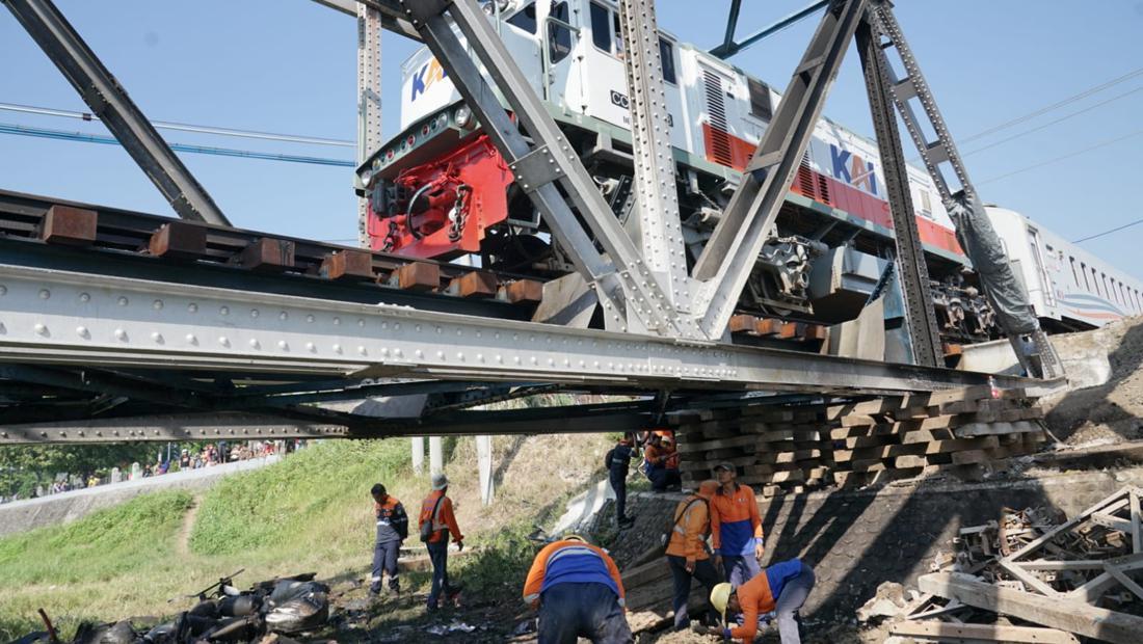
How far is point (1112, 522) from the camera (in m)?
5.727
